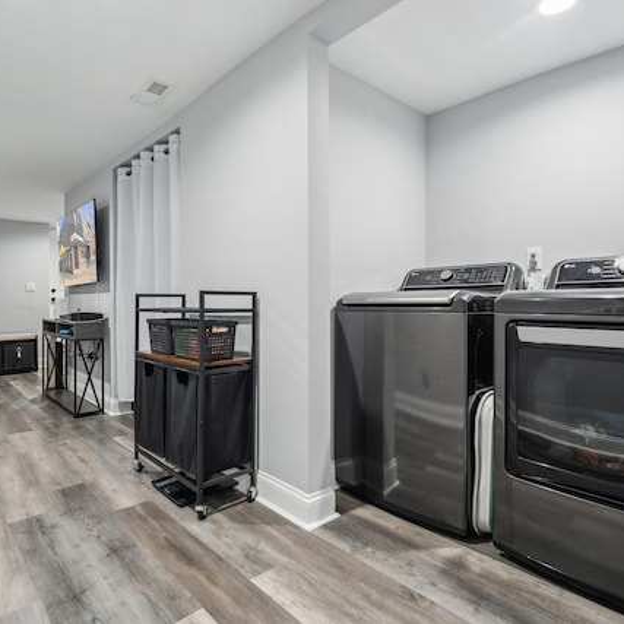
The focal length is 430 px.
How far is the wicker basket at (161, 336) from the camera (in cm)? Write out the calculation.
Edge pixels: (160, 318), (160, 353)
Actual size ≈ 19.2 cm
Size in the image = 353 - 318 = 35 px
Distance from the camera = focal length × actual size / size in the image = 430 × 19.2 / 35 = 235.9 cm
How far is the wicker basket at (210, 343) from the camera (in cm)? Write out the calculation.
Edge pixels: (171, 337), (235, 338)
Actual size ≈ 31.4 cm
Size in the image = √((235 - 171)² + (338 - 337)²) = 64 px
Distance from the camera = focal length × actual size / size in the image = 430 × 31.4 / 64 = 211.0 cm
